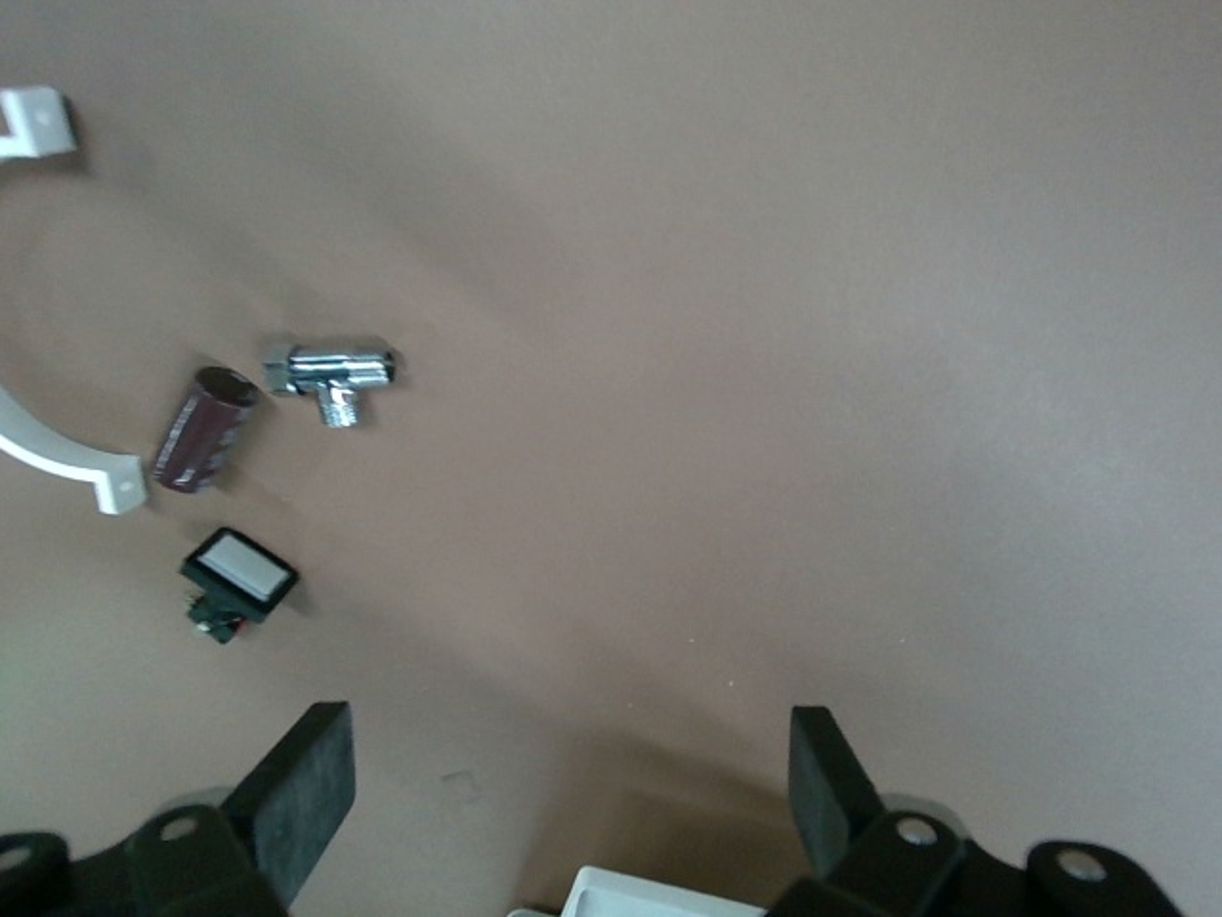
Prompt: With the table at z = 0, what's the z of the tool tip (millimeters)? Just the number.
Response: 214

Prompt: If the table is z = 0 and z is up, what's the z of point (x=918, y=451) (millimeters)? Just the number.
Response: 0

